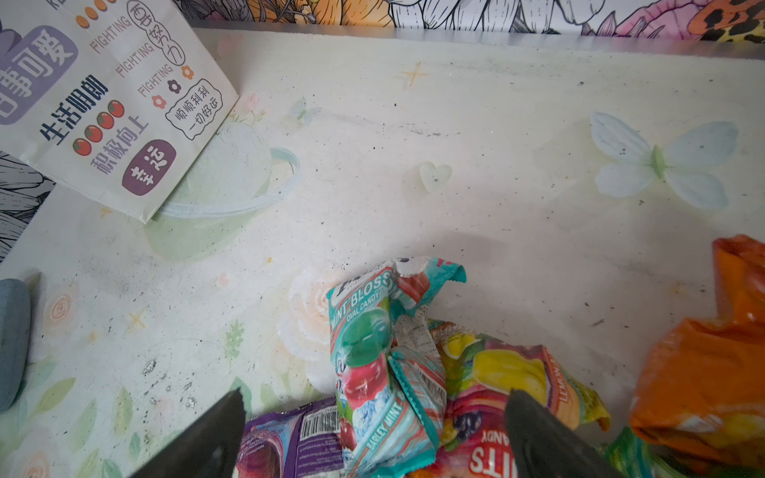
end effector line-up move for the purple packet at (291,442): 6.0 cm left; 11.6 cm down
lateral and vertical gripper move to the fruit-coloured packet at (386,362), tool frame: 0.8 cm right; 3.3 cm down
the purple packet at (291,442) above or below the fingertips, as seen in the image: below
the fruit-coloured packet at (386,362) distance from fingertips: 6.0 cm
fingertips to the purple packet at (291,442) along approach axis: 5.6 cm
